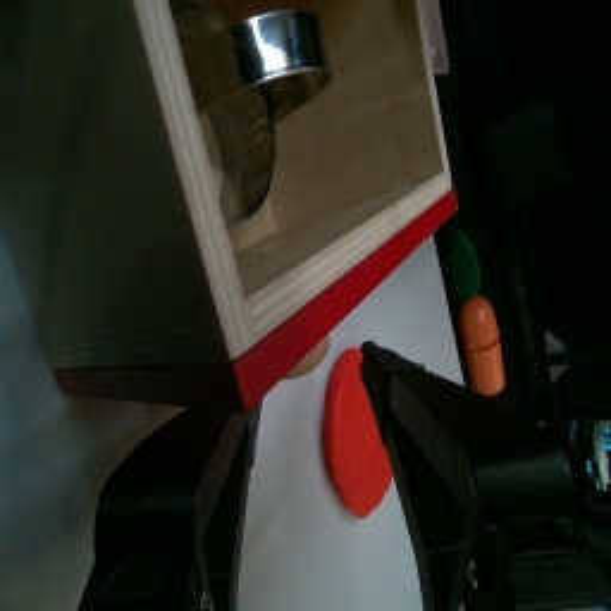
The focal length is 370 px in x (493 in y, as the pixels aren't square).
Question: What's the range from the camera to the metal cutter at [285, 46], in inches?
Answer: 3.8 in

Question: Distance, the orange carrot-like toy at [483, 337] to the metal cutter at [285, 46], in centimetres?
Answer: 29.5 cm

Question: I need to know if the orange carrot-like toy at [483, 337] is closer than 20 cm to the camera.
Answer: nope

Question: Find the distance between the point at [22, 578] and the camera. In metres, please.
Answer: 0.089 m

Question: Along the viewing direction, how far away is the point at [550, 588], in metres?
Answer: 0.064 m

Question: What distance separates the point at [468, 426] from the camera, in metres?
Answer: 0.083 m

